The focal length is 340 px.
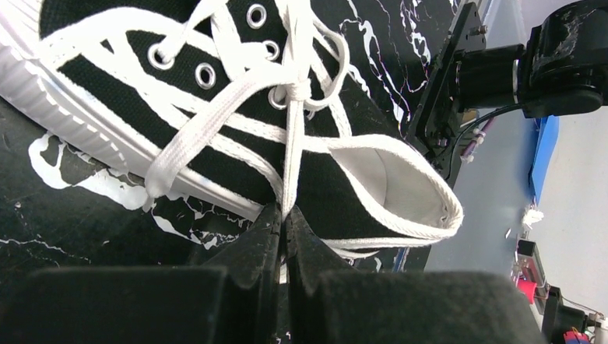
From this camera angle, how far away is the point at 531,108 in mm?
321

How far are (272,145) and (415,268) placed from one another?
271 millimetres

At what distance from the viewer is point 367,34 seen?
0.258m

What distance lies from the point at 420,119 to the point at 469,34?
146 mm

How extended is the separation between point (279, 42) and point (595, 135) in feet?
9.321

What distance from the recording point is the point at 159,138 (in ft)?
0.359

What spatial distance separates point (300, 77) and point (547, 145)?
32.16 inches

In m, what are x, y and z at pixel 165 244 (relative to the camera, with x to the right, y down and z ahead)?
(-0.065, 0.034, 0.153)

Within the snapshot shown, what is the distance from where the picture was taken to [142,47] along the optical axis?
10.1cm

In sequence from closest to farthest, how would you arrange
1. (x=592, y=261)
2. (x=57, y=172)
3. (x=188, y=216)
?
(x=57, y=172)
(x=188, y=216)
(x=592, y=261)

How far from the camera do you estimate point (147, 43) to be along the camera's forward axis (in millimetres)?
102

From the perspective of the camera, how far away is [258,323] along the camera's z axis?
0.055m

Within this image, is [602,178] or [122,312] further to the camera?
[602,178]

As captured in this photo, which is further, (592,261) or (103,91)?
(592,261)

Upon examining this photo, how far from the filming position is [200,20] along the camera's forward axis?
11.0 centimetres

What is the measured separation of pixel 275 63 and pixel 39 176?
96 millimetres

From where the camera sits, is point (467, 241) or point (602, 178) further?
point (602, 178)

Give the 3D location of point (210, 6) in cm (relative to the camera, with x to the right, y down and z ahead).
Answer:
(-3.1, -5.5, 10.9)

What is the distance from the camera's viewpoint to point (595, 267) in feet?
5.876

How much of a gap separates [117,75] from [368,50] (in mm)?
207

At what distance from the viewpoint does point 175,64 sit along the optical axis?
107mm

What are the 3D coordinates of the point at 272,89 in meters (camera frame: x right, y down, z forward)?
(-0.012, -0.031, 0.126)

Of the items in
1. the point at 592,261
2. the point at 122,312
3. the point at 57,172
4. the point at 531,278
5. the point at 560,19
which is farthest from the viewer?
the point at 592,261
